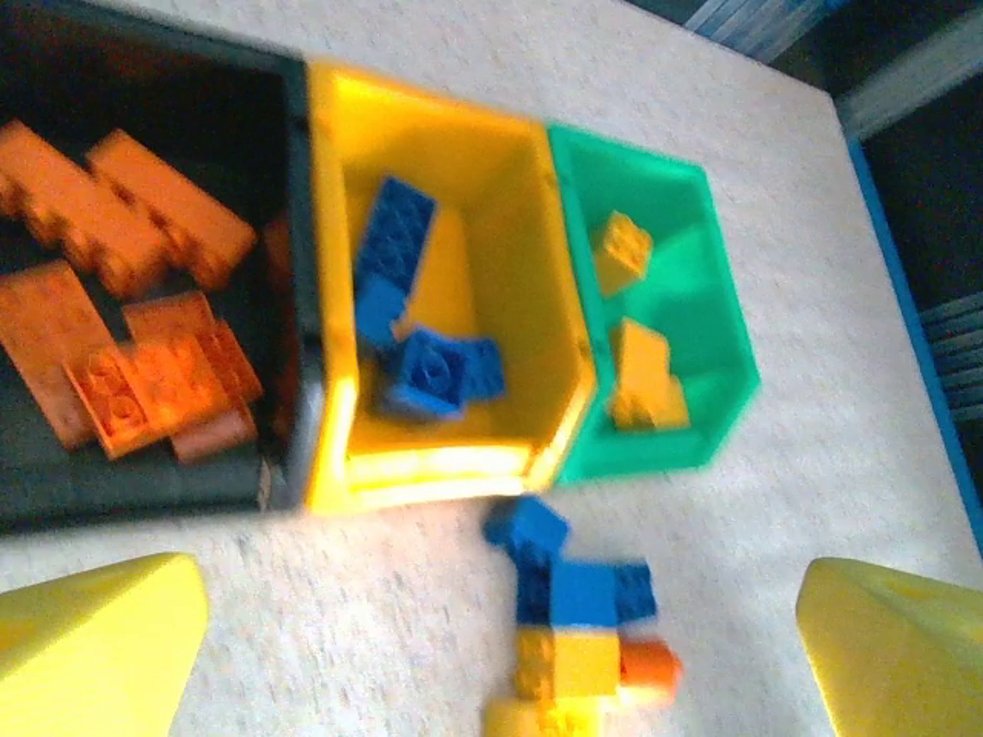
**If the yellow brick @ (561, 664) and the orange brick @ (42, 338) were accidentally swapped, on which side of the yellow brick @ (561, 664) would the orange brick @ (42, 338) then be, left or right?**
right

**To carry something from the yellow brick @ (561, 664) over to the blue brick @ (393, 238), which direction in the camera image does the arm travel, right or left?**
left

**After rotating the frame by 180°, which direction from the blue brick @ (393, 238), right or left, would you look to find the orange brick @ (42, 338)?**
right

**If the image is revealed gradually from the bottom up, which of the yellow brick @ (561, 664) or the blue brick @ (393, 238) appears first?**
the yellow brick

